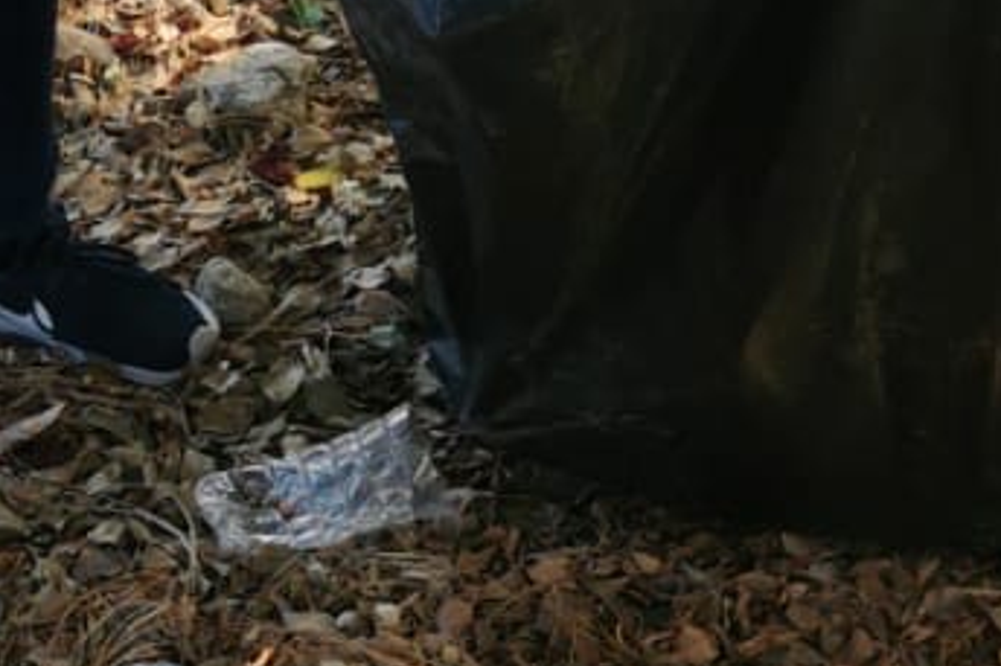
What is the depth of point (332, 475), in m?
2.842
